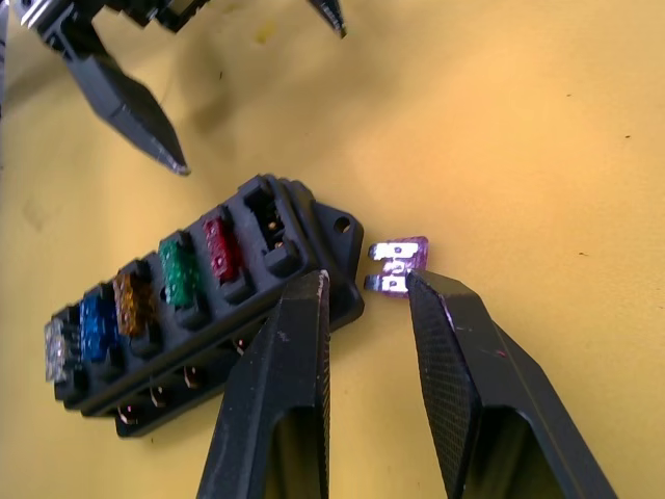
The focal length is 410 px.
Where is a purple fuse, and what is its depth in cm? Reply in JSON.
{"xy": [402, 255], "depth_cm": 12.6}
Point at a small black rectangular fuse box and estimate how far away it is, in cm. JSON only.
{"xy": [151, 342], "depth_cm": 12.0}
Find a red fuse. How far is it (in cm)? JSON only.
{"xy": [222, 244], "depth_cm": 12.0}
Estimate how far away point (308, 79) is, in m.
0.175
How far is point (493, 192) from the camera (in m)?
0.127
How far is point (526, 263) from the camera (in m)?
0.115
